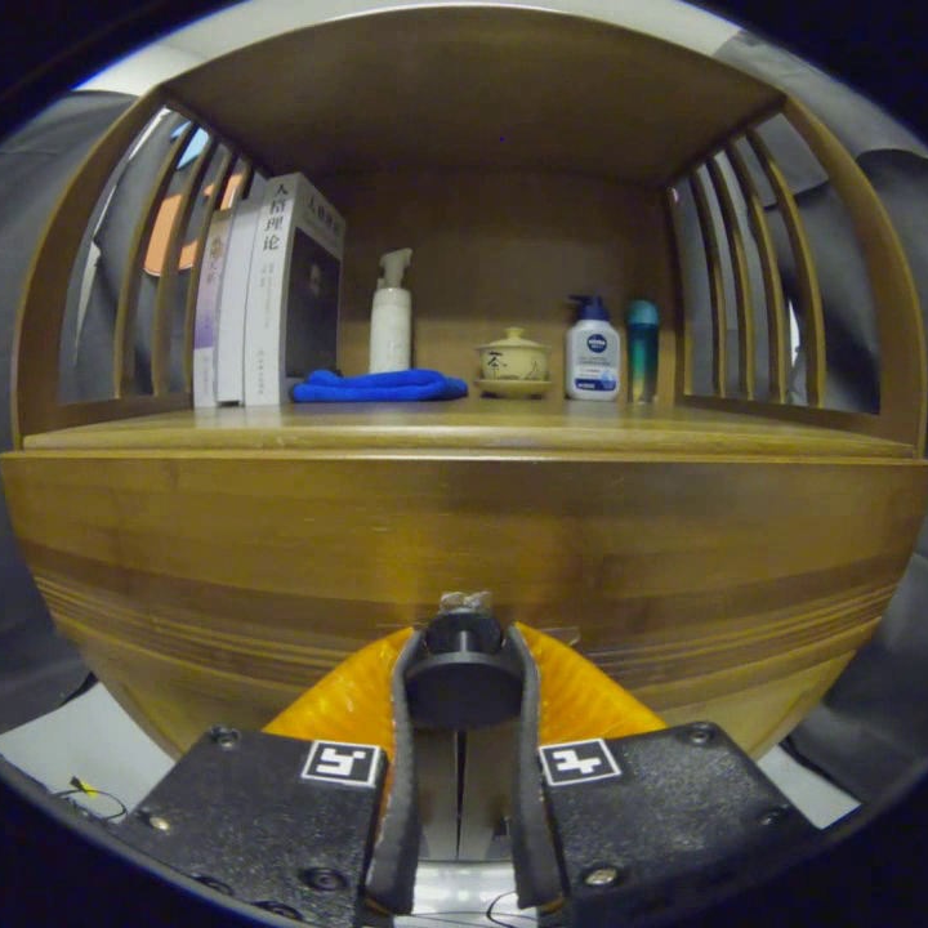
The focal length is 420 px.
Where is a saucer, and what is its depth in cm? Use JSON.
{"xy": [513, 389], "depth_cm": 40.2}
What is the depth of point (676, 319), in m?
0.447
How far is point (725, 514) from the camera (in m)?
0.125
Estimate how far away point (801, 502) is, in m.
0.123
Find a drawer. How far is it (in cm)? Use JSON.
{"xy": [459, 541], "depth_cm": 12.8}
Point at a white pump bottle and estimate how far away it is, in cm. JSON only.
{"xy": [593, 351], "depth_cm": 42.7}
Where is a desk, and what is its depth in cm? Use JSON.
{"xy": [472, 432], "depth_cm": 12.7}
